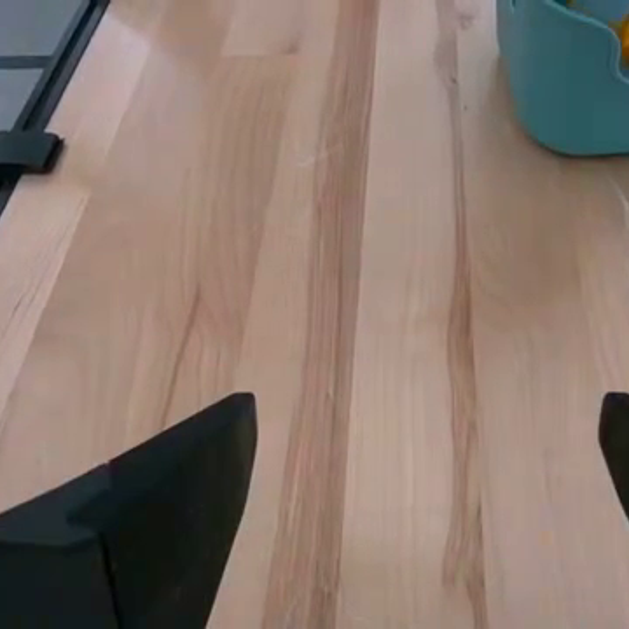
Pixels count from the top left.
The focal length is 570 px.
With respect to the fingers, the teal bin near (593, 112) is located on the right.
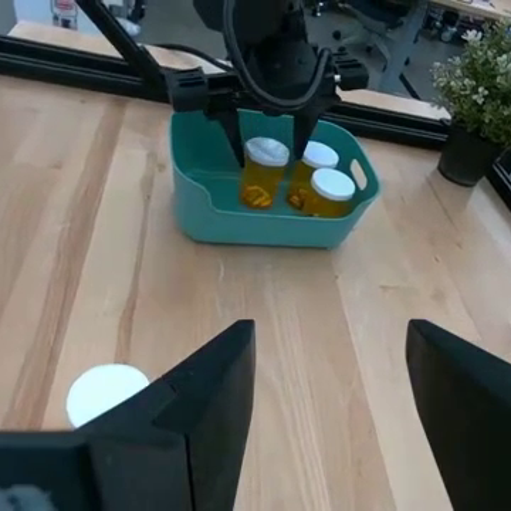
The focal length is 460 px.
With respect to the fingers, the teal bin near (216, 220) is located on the left.
